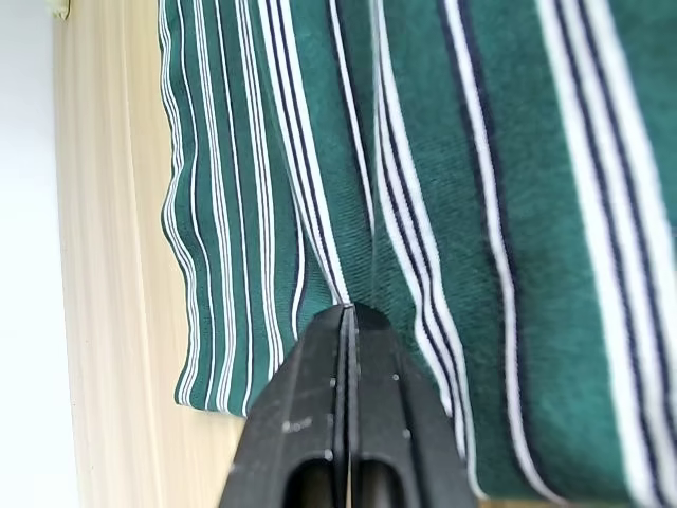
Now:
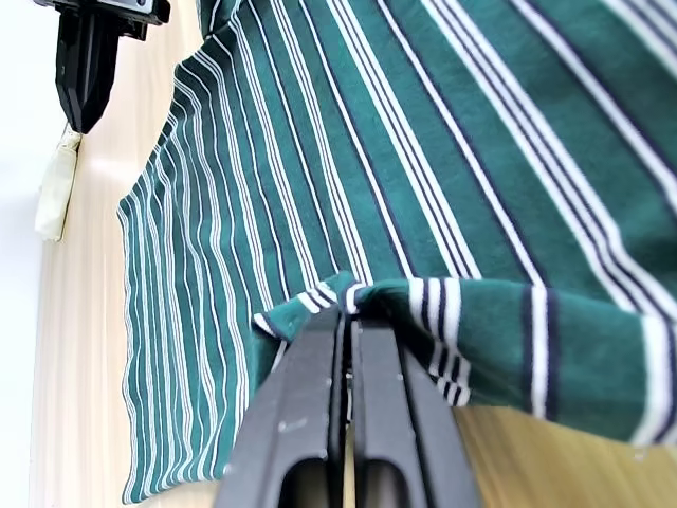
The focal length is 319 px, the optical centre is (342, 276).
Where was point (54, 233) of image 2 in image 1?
[61, 5]
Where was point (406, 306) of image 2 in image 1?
moved
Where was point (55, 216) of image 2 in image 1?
out of view
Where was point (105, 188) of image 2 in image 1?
out of view
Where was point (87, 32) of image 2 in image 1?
out of view
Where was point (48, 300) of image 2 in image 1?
[65, 106]
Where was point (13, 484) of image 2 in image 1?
[45, 312]
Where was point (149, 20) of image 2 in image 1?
out of view
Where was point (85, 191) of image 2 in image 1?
out of view
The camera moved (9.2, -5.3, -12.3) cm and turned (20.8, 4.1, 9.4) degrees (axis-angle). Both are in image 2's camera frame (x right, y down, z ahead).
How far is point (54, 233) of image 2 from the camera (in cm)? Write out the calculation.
Same point in image 1: (61, 5)
Lens distortion: too large to triangulate
Depth by eye ≈ 62.5 cm
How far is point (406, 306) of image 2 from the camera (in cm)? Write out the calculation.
Same point in image 1: it moved, so can't triangulate
Depth by eye ≈ 8.8 cm
